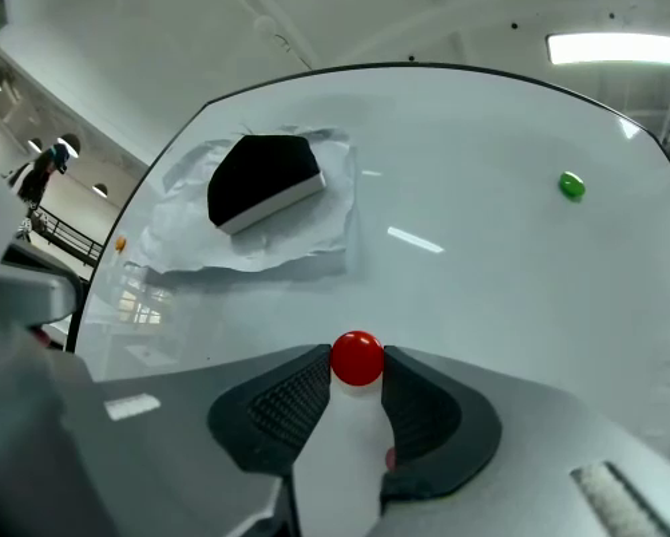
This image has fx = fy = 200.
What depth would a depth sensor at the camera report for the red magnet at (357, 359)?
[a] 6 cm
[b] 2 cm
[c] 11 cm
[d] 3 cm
c
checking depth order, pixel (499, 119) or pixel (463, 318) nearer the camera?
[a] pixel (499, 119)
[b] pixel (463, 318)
b
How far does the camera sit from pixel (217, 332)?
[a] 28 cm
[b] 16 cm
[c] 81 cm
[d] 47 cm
b
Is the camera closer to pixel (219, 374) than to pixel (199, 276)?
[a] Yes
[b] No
a
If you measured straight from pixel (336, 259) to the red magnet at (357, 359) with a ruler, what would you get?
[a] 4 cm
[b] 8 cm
b
